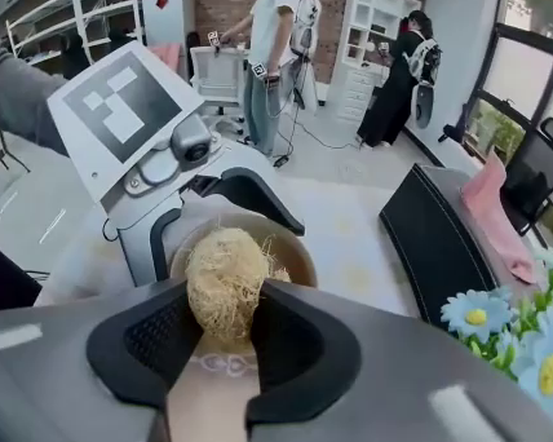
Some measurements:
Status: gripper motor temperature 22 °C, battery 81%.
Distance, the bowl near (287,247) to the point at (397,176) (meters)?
2.2 m

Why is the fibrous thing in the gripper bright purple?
It isn't purple; the fibrous thing between the jaws is a pale straw colour.

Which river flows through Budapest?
The Danube

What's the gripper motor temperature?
The gripper motor temperature is 22 °C.

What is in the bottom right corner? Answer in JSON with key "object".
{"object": "blue flowers with yellow centres"}

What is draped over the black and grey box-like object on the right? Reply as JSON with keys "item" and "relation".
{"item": "pink cloth", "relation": "on"}

